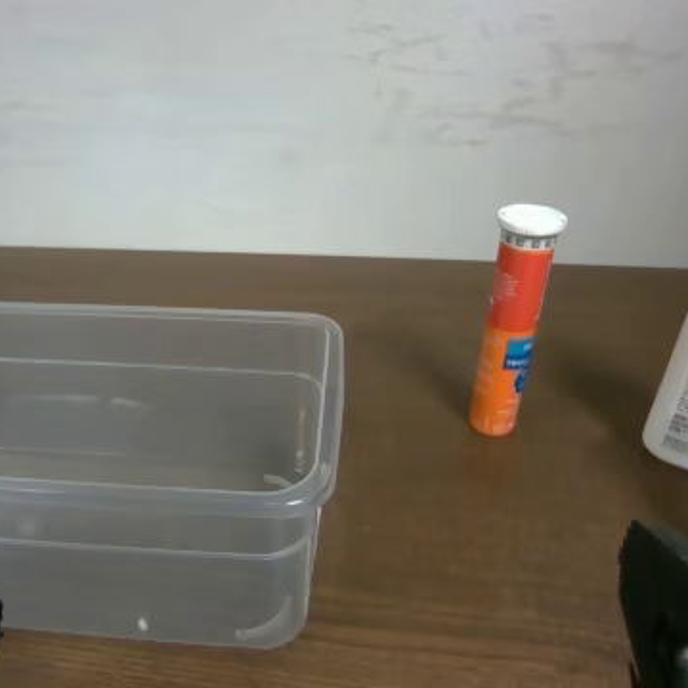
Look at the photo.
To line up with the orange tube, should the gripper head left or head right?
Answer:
right
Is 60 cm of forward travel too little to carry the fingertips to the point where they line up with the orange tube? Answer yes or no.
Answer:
No
